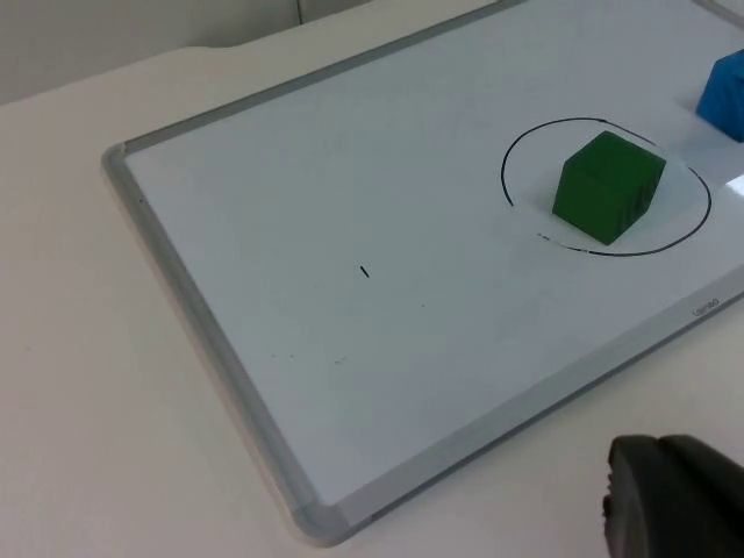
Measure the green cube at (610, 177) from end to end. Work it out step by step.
True size: about 6.8 cm
Edge pixels: (582, 230), (629, 142)
Size in pixels = sqrt((629 - 582)^2 + (230 - 142)^2) = 100 px
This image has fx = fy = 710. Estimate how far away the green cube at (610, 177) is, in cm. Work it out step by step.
Distance from the camera = focal length * true size / size in pixels = 710 * 6.8 / 100 = 48.3 cm
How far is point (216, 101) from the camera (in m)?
0.65
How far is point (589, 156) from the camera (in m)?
0.50
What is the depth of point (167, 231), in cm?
54.2
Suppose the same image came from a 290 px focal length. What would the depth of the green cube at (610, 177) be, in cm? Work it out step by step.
Distance from the camera = focal length * true size / size in pixels = 290 * 6.8 / 100 = 19.7 cm
